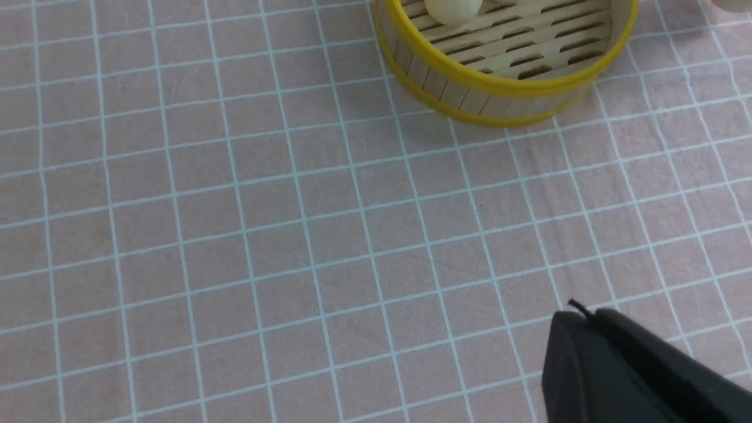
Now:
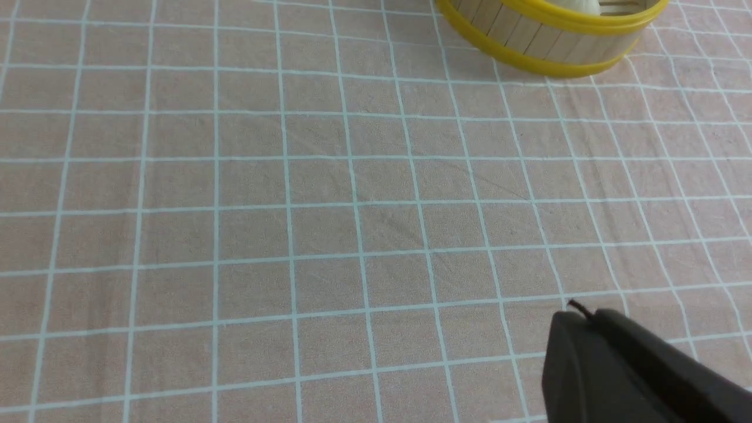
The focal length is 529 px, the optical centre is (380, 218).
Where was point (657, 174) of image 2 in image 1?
[622, 222]
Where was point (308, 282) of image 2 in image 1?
[286, 406]
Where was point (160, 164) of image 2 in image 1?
[138, 309]
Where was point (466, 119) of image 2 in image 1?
[425, 198]
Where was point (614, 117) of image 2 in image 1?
[578, 164]
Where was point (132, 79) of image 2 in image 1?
[97, 222]
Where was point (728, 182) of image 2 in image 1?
[698, 215]
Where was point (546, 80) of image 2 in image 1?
[506, 133]
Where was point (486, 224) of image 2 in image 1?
[449, 314]
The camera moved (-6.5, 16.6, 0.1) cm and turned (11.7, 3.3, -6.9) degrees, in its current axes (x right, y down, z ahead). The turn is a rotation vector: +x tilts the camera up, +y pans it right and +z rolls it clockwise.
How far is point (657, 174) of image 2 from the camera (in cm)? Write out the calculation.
Match in image 1: (622, 222)
Lens distortion: small
Corrected for the turn = (622, 222) rotated by (-11.7, -3.3, 6.9) degrees = (583, 358)
Parallax in y = 358 - 174 = 184 px
Pixels from centre = 358 - 218 = 140 px
Depth = (focal length * move down - pixels from centre * move ahead) / parallax = (529 * 16.6 - 140 * 0.1) / 184 = (8781.4 - 14) / 184 = 8767.4 / 184 = 47.6 cm
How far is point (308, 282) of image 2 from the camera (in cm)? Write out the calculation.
Match in image 1: (286, 406)
Lens distortion: small
Corrected for the turn = (286, 406) rotated by (-11.7, -3.3, 6.9) degrees = (211, 526)
Parallax in y = 526 - 282 = 244 px
Pixels from centre = 526 - 218 = 308 px
Depth = (focal length * move down - pixels from centre * move ahead) / parallax = (529 * 16.6 - 308 * 0.1) / 244 = (8781.4 - 30.8) / 244 = 8750.6 / 244 = 35.9 cm
